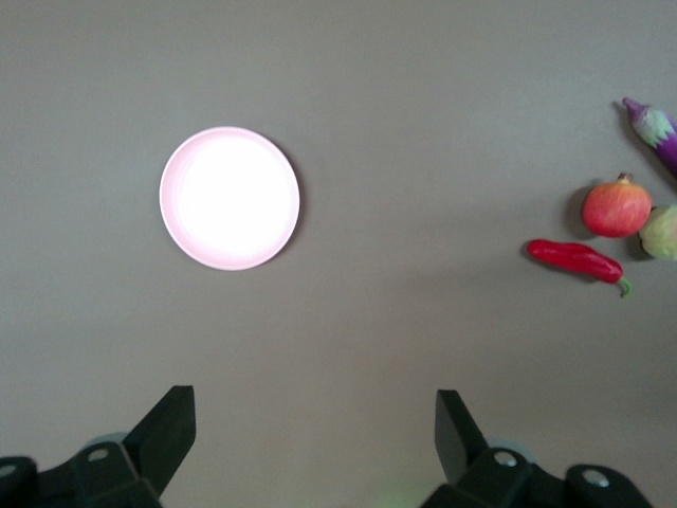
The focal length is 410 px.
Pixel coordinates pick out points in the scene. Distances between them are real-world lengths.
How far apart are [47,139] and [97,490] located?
0.660 metres

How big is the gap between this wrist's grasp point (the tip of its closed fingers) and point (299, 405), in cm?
52.6

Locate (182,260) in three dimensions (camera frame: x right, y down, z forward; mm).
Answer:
(-241, 3, 619)

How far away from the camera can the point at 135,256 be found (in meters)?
0.619

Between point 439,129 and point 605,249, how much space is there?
309 millimetres

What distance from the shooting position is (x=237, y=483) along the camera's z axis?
68.2 centimetres

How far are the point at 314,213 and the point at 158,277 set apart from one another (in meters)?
0.260

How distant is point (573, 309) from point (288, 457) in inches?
20.19

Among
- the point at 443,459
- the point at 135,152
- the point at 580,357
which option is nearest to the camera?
the point at 443,459

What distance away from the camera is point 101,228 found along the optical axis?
0.612 meters

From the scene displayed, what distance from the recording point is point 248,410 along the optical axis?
2.165 ft

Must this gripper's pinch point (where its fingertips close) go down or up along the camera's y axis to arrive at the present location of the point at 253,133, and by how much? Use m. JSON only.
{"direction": "up", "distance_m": 0.232}

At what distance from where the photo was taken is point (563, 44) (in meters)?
0.560

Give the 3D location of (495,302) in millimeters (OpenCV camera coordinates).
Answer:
(235, 67, 625)

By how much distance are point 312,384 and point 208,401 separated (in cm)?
17.1

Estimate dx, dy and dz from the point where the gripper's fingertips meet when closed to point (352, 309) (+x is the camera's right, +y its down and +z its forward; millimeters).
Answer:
(27, 16, 465)

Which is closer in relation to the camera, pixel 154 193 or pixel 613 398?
pixel 154 193

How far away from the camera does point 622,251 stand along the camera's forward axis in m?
0.610

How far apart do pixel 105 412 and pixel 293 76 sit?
0.604 metres

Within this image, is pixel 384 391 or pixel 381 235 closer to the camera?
pixel 381 235

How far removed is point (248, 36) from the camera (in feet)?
1.851

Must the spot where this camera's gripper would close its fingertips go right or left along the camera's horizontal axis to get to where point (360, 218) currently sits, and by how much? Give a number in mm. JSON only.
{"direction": "right", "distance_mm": 37}

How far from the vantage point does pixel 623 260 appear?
2.010 ft

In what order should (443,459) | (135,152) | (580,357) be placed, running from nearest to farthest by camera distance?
(443,459), (135,152), (580,357)

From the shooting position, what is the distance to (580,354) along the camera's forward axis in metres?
0.638

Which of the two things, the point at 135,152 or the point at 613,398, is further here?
the point at 613,398

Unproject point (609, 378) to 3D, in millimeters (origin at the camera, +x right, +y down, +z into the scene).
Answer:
(425, 190, 645)
